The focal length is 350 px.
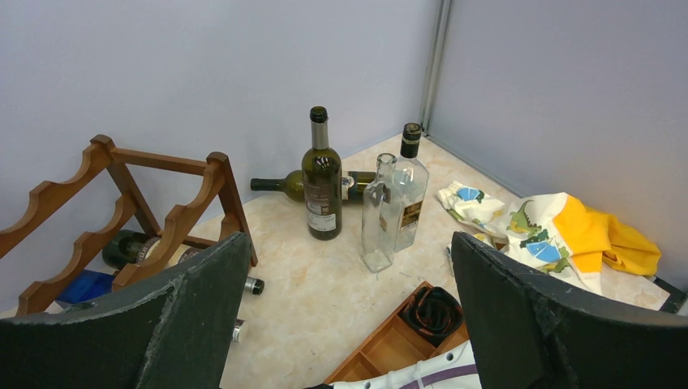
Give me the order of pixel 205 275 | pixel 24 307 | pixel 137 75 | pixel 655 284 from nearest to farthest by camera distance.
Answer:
pixel 205 275 → pixel 24 307 → pixel 137 75 → pixel 655 284

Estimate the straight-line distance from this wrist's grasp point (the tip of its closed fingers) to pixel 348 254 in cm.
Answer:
58.2

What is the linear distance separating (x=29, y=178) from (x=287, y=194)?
45.1 cm

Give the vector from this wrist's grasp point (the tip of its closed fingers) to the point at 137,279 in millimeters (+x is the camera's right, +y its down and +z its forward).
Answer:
(-235, 75, 236)

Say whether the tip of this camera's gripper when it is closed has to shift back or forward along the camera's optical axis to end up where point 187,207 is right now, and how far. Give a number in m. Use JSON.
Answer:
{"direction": "forward", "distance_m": 0.304}

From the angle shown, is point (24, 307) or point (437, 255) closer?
point (24, 307)

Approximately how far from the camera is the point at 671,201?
658 millimetres

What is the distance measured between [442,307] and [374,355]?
0.446 ft

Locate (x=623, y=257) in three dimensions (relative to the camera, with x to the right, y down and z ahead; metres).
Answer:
(0.549, 0.126, 0.695)

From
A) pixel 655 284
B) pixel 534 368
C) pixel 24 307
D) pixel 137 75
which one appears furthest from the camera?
pixel 655 284

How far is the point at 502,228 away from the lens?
708 mm

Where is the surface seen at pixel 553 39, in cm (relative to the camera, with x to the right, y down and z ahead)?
(41.5, -31.6, 70.6)

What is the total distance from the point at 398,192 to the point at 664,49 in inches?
19.72

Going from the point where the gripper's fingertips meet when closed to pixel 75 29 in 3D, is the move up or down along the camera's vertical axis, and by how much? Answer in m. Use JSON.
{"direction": "up", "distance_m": 0.251}

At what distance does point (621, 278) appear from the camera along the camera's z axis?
0.68m

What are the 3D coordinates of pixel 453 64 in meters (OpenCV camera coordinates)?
(0.278, -0.347, 0.932)

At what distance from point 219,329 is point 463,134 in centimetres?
98.6

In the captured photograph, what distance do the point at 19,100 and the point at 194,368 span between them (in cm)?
61.2

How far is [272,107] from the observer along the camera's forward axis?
0.75 meters

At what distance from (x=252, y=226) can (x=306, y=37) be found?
0.41 meters

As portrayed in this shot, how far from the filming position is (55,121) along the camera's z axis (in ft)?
1.75

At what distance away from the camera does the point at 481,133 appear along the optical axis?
0.95m

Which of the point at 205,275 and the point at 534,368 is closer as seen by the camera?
the point at 534,368

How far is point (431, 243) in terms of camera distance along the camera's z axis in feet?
2.44

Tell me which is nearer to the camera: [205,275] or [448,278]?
[205,275]

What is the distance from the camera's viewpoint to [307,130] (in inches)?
33.37

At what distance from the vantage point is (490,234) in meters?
0.71
